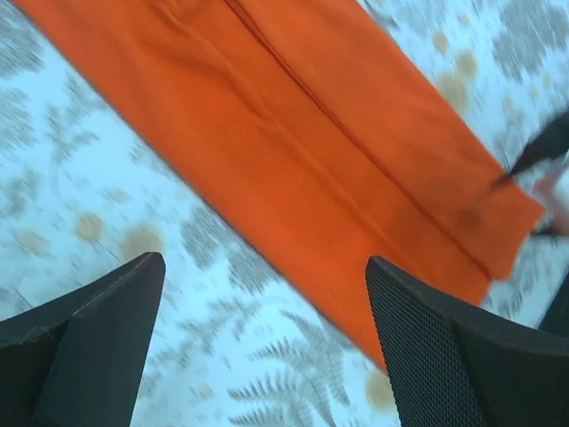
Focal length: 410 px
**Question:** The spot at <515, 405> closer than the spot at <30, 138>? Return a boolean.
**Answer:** True

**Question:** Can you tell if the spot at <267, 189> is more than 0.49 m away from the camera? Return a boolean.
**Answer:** False

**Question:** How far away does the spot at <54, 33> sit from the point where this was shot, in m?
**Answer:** 0.272 m

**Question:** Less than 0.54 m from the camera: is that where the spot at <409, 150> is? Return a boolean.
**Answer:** True

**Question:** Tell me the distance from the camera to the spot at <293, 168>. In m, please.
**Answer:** 0.338 m

